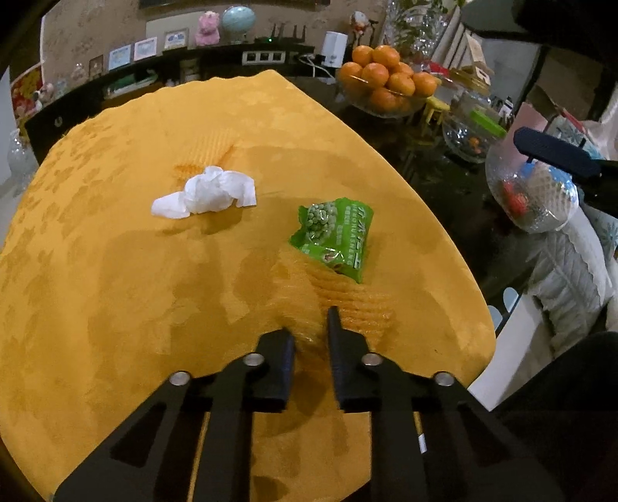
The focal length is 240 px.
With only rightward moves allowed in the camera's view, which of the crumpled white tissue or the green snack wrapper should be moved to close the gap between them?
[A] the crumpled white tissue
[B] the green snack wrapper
[A]

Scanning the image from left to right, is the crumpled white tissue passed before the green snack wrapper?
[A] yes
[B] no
[A]

